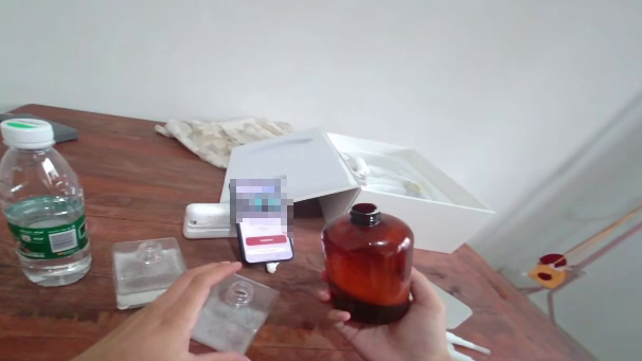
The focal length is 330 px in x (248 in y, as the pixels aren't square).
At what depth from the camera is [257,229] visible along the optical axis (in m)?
0.418

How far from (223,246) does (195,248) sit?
39 mm

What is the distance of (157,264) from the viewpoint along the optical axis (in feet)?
1.026

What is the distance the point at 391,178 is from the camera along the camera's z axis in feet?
2.282

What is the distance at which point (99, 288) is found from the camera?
0.995ft

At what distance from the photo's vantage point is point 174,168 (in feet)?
2.067

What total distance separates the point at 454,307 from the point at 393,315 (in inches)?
6.45

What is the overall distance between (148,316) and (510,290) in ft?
1.757

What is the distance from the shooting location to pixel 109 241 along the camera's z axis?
368mm

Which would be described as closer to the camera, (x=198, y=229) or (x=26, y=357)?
(x=26, y=357)

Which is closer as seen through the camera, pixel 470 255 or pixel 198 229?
pixel 198 229

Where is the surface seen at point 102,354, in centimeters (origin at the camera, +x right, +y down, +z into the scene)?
(-14.7, 15.9, 18.9)

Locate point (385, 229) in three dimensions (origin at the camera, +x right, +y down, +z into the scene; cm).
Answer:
(4.9, 5.3, 27.4)

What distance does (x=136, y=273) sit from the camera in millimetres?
289

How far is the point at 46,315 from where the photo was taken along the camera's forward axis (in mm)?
255

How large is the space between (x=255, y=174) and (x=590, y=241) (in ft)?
3.963

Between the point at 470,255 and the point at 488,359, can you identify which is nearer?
the point at 488,359

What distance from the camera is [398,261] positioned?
27.9 centimetres

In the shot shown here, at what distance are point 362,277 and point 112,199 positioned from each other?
1.328ft

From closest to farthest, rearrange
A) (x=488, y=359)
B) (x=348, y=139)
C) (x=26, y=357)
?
(x=26, y=357) < (x=488, y=359) < (x=348, y=139)

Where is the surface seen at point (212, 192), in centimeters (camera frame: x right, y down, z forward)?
(-19.9, 2.7, 58.3)

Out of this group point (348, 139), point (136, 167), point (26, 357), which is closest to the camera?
point (26, 357)

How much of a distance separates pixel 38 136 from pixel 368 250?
0.277 metres
